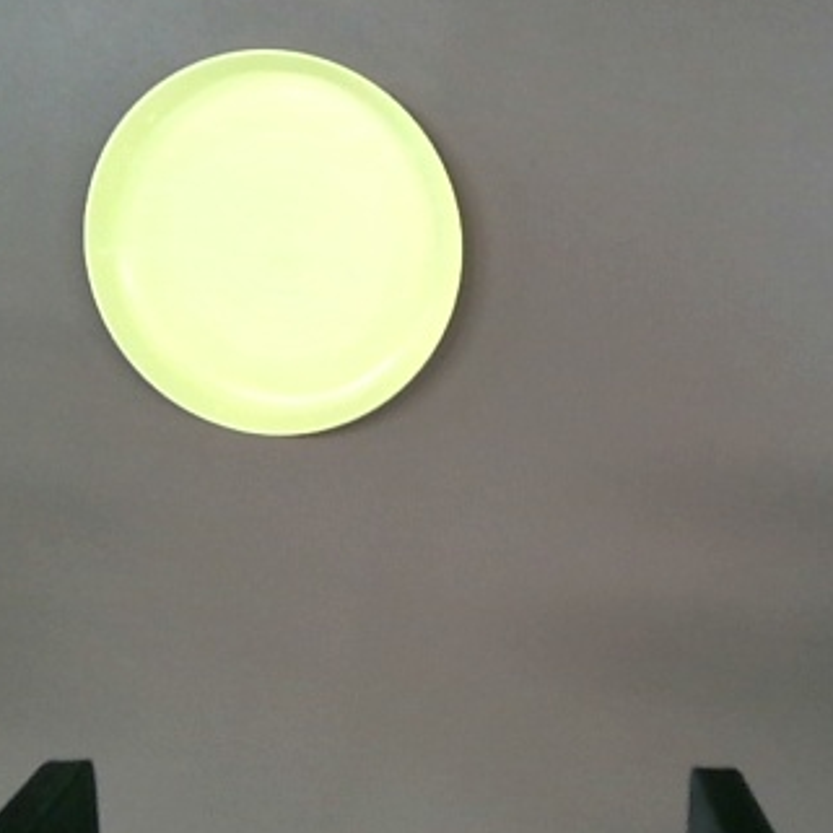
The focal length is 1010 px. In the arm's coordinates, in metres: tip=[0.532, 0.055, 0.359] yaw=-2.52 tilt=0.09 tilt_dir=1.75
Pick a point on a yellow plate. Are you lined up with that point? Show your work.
Yellow plate: pixel (276, 237)
Where the gripper would land: (469, 406)
Error right in the picture ~ -0.096 m
Error up in the picture ~ 0.086 m
Picture right, in the arm's axes = (cos(yaw), sin(yaw)) = (cos(-2.52), sin(-2.52)) = (-0.813, -0.582)
Picture up, in the arm's axes = (-sin(yaw), cos(yaw)) = (0.582, -0.813)
Move = error right * picture right + error up * picture up = -0.096 * (-0.813, -0.582) + 0.086 * (0.582, -0.813) = (0.128, -0.014) m
New position = tip + move = (0.532, 0.055) + (0.128, -0.014) = (0.660, 0.041) m
Distance to move = sqrt(0.128**2 + (-0.014)**2) = 0.129 m
Lined up (within 0.02 m)? 0.129 >= 0.02, so no
